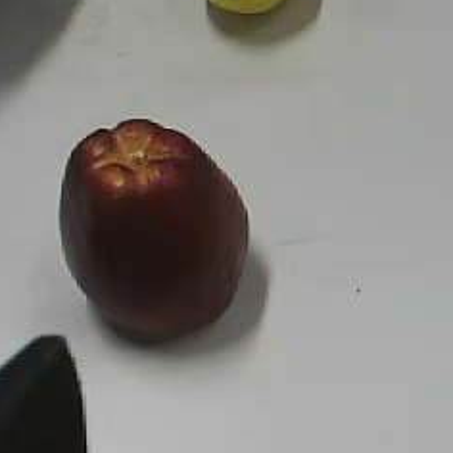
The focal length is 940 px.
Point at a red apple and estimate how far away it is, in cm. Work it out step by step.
Location: (150, 212)
Edge pixels: (72, 151), (227, 306)
Size in pixels = √((227 − 72)² + (306 − 151)²) = 219 px
Actual size ≈ 8.4 cm
Distance from the camera = focal length × actual size ÷ size in pixels = 940 × 8.4 ÷ 219 = 36.1 cm
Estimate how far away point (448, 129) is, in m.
0.462
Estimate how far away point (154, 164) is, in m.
0.340
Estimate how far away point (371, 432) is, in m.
0.359
